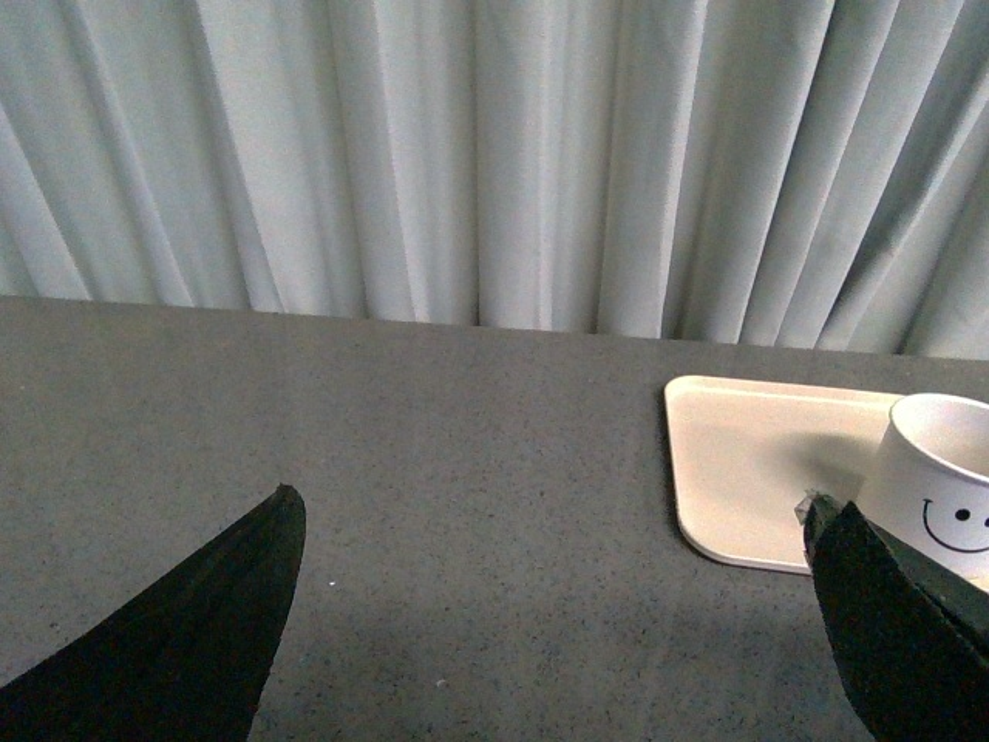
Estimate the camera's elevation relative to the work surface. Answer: About 30.5 cm
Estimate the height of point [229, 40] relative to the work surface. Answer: About 29.0 cm
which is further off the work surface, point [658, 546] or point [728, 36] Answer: Point [728, 36]
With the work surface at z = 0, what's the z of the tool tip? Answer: About 23.5 cm
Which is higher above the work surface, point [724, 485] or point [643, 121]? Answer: Point [643, 121]
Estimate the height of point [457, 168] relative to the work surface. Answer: About 17.5 cm
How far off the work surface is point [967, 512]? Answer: About 6.3 cm
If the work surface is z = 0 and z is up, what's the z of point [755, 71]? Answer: About 27.1 cm
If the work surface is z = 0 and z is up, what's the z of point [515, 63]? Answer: About 27.4 cm
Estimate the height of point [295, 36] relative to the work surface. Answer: About 29.3 cm
